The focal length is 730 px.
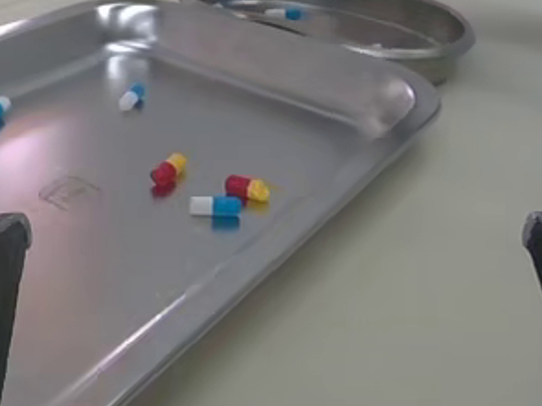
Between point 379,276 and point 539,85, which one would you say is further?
point 539,85

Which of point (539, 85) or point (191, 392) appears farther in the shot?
point (539, 85)

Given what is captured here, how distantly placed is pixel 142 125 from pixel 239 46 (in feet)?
0.261

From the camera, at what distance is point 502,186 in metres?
0.300

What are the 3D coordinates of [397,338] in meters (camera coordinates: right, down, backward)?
(0.038, 0.040, -0.220)

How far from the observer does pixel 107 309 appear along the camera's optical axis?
0.717 ft

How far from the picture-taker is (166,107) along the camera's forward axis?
13.35 inches

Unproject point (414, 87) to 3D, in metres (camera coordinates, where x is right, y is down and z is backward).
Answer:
(0.063, -0.051, -0.320)

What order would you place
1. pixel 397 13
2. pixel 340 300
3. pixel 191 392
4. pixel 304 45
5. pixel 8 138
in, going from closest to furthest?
pixel 191 392 < pixel 340 300 < pixel 8 138 < pixel 304 45 < pixel 397 13

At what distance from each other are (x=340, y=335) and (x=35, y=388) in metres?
0.089

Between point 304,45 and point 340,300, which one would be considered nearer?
point 340,300

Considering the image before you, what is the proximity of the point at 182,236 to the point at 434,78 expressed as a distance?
0.616 feet

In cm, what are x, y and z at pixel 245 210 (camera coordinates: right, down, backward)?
(-0.9, 0.3, -27.0)

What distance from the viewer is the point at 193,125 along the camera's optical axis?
12.78 inches

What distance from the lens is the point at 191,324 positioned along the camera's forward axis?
0.186 m

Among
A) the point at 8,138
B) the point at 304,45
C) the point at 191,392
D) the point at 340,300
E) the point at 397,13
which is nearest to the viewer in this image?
the point at 191,392

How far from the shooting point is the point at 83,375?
0.195 metres

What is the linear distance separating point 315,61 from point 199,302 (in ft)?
0.625

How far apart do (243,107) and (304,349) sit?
0.161 m

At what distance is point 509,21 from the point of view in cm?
48.0

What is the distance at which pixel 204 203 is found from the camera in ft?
0.870

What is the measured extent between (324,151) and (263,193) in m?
0.050

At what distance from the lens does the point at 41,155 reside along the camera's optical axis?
293 millimetres
